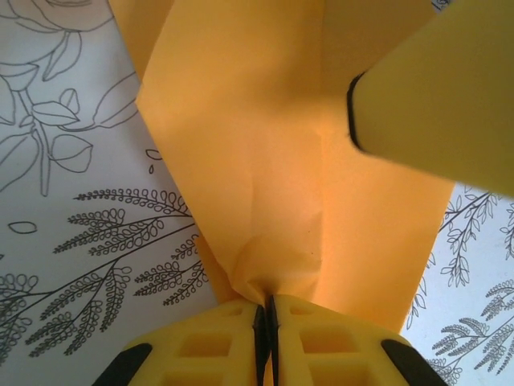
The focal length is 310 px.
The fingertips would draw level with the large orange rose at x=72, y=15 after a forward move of 1.6 centimetres.
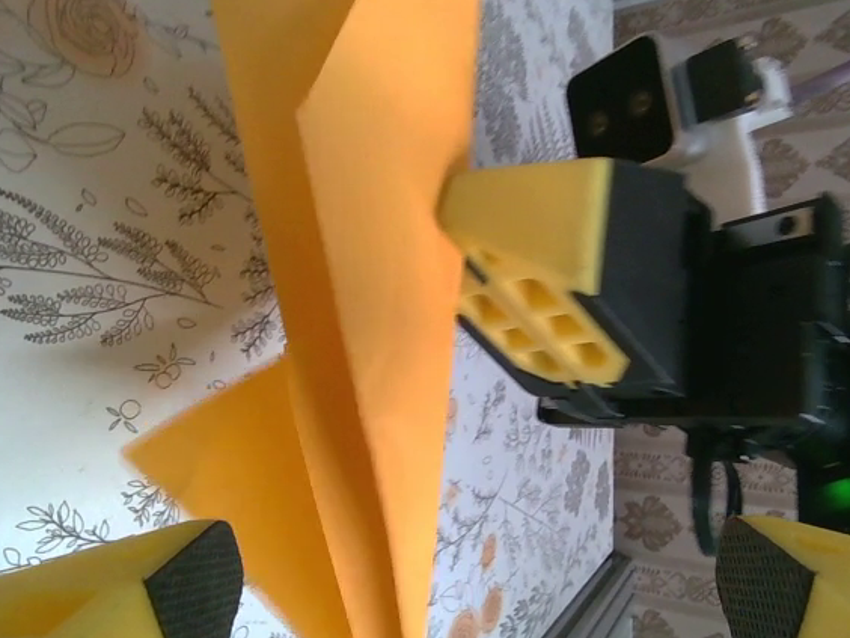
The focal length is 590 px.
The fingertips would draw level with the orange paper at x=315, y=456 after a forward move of 2.2 centimetres.
